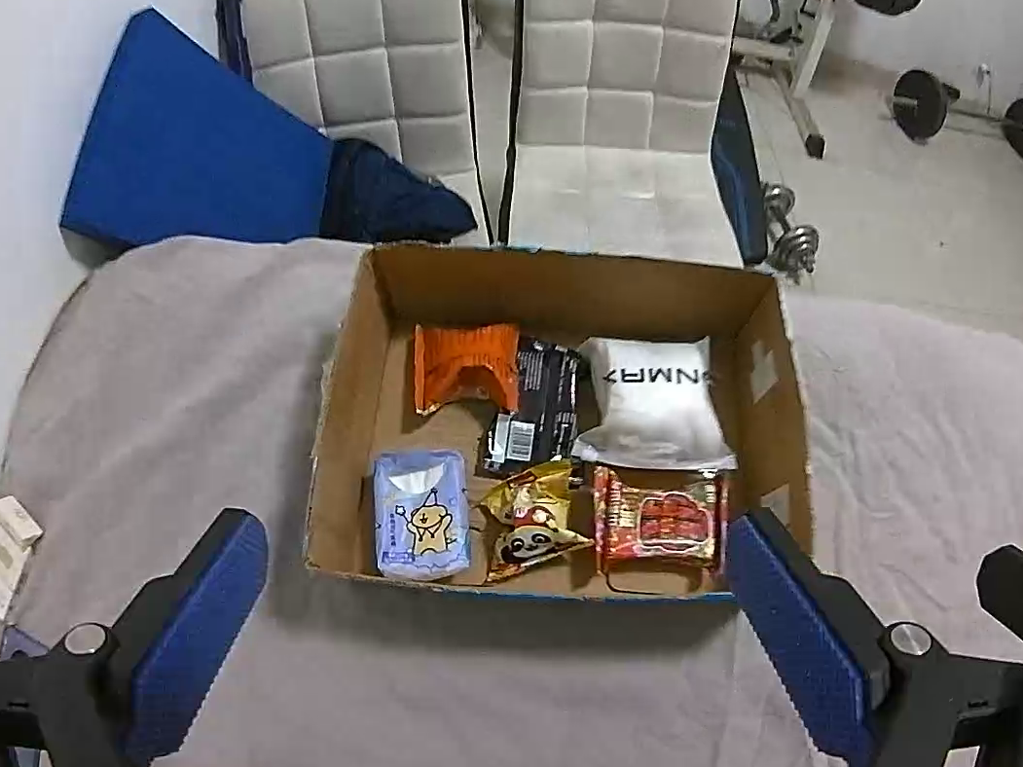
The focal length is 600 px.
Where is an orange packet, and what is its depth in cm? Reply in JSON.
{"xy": [463, 365], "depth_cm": 46.4}
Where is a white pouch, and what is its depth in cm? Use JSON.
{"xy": [656, 395], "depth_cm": 43.9}
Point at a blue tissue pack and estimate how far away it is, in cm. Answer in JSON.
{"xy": [419, 523], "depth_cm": 42.5}
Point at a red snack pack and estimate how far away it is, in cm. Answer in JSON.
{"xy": [662, 528], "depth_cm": 41.7}
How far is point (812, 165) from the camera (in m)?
1.720
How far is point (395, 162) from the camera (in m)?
0.985
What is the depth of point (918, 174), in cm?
174.5
